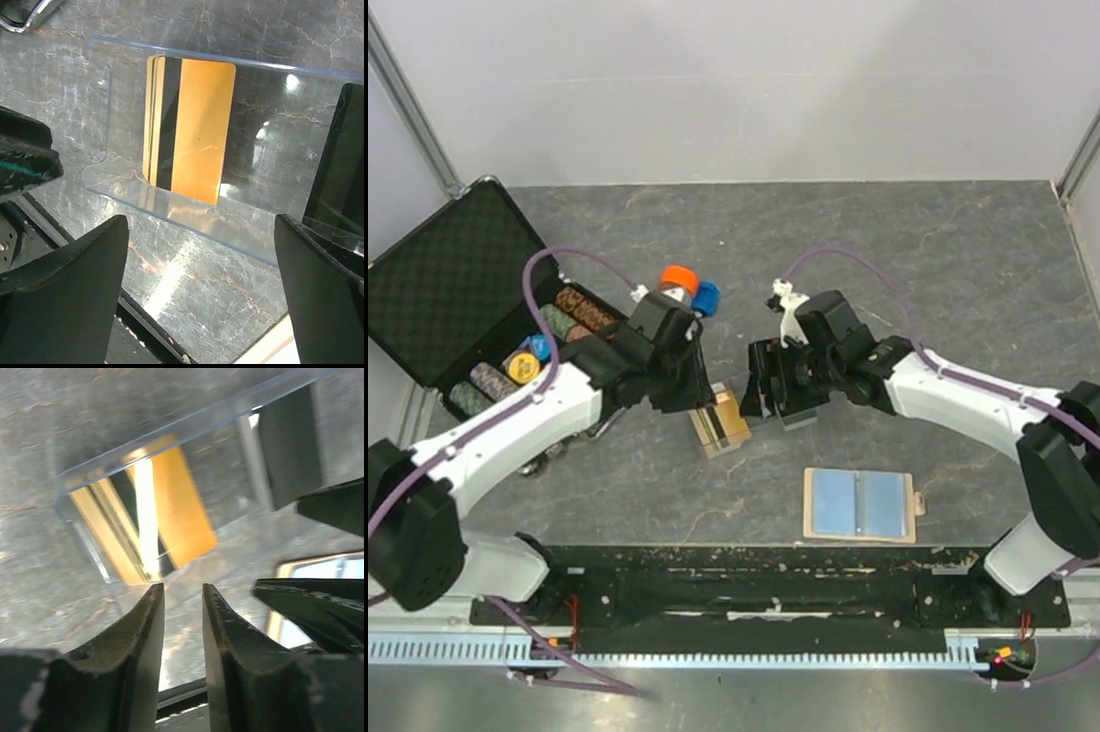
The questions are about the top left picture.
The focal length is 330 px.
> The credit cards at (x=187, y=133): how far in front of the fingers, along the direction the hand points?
7 centimeters
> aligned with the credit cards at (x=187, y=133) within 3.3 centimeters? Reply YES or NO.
YES
